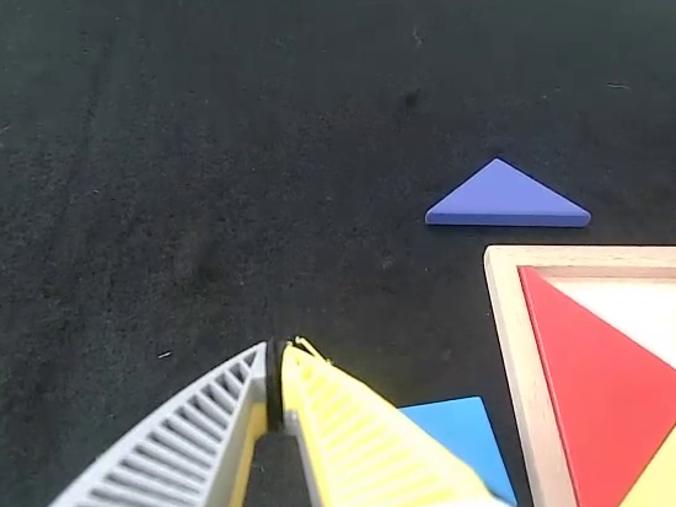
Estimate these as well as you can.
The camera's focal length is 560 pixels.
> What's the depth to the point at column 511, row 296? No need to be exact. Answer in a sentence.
Measured from the camera, the point at column 511, row 296 is 210 millimetres away.
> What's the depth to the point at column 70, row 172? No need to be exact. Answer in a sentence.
Measured from the camera, the point at column 70, row 172 is 244 millimetres away.
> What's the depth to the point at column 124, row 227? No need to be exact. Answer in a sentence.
Measured from the camera, the point at column 124, row 227 is 227 millimetres away.
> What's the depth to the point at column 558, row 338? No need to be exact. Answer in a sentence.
Measured from the camera, the point at column 558, row 338 is 199 millimetres away.
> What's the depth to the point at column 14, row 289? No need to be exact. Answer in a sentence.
Measured from the camera, the point at column 14, row 289 is 206 millimetres away.
